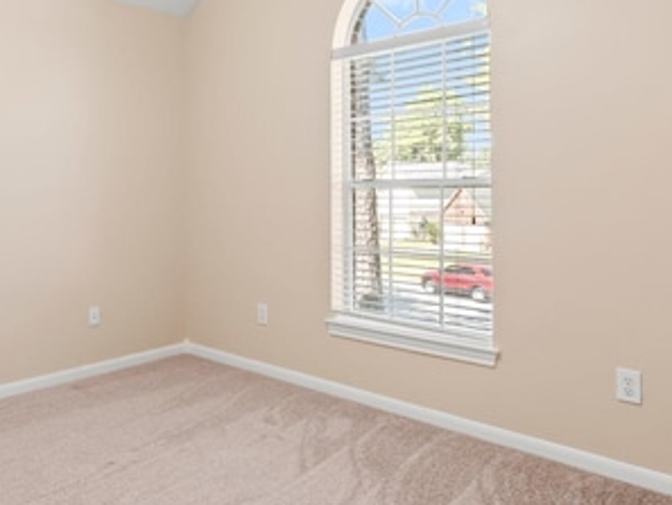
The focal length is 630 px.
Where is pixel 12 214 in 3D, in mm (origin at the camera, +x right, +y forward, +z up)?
(-1833, 3296, 213)

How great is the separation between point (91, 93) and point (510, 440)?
2.93 meters

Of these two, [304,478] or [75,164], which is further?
[75,164]

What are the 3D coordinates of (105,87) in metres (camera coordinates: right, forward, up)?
(-1.46, 3.69, 1.04)

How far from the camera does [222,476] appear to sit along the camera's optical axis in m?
2.59

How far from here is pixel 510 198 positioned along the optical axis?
117 inches

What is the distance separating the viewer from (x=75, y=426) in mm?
2985

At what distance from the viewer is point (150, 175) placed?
4.05 m

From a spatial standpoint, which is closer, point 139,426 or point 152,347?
point 139,426

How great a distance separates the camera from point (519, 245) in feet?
9.71

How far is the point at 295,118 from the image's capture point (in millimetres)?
3625

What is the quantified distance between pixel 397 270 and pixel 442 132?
77 cm

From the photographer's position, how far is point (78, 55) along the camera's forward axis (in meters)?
3.52

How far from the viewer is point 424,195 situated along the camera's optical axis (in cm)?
335

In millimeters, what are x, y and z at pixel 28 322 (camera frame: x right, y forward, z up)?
(-1770, 3416, -404)

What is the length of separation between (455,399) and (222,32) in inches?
101

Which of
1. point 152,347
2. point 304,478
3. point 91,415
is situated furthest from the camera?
point 152,347

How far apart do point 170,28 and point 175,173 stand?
3.29 ft

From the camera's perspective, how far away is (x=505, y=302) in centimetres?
301

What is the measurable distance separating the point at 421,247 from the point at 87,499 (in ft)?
6.47

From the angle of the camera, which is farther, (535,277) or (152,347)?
(152,347)

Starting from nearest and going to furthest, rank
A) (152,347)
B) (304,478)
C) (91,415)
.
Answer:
(304,478) → (91,415) → (152,347)

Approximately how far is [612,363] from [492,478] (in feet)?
2.18
